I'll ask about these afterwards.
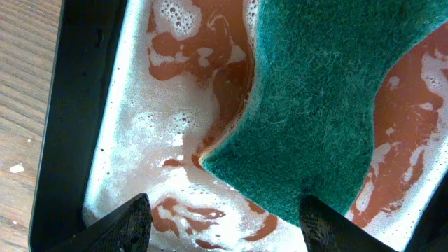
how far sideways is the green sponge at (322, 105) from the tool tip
4.0 centimeters right
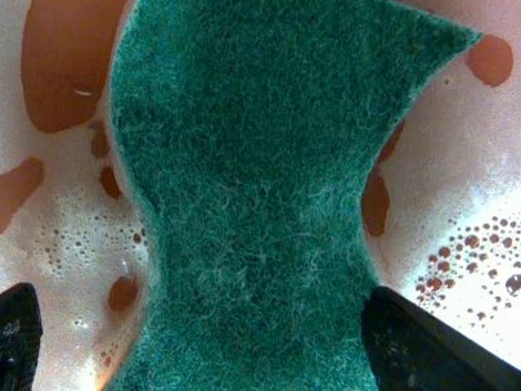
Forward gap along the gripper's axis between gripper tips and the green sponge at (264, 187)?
0.8 centimeters
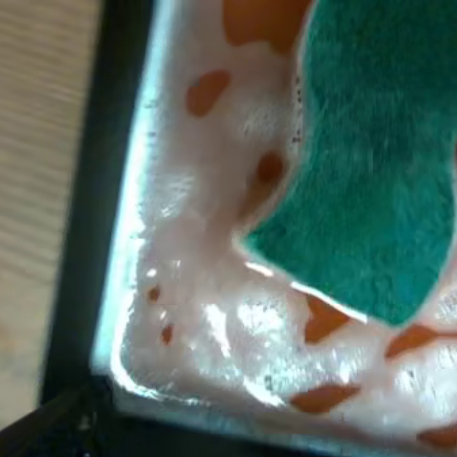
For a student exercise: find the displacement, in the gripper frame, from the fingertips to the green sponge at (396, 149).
3.6 centimeters right, 3.7 centimeters up, 7.3 centimeters forward
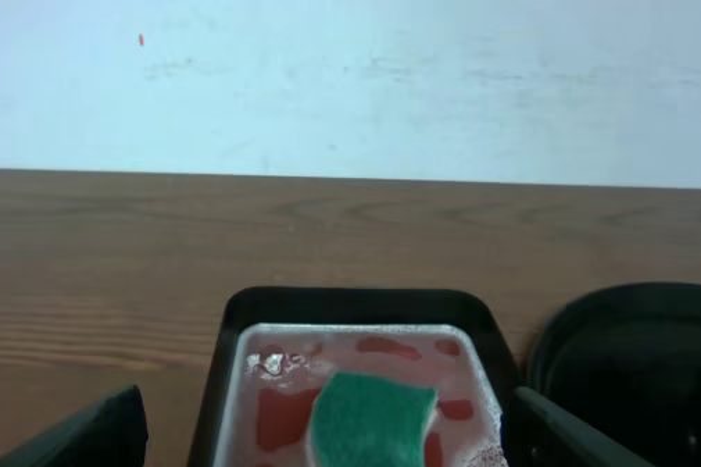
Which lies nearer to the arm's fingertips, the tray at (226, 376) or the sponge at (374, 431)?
the sponge
